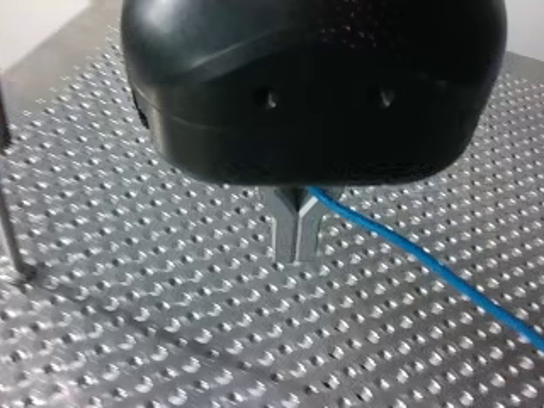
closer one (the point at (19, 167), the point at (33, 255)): point at (33, 255)
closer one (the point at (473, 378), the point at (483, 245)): point at (473, 378)
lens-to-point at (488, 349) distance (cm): 34.4
